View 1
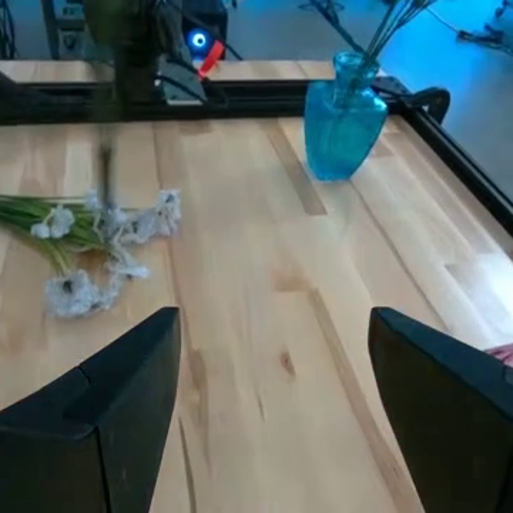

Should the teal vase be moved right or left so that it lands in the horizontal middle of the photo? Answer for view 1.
Left
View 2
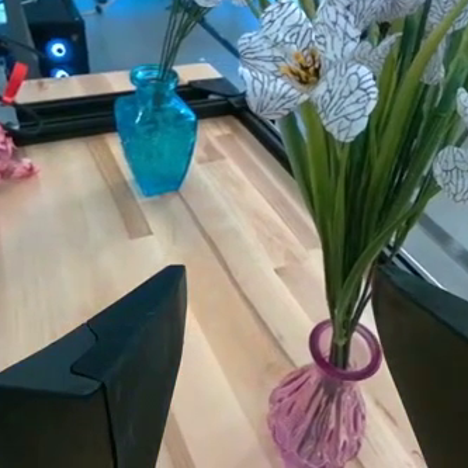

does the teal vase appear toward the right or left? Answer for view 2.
Left
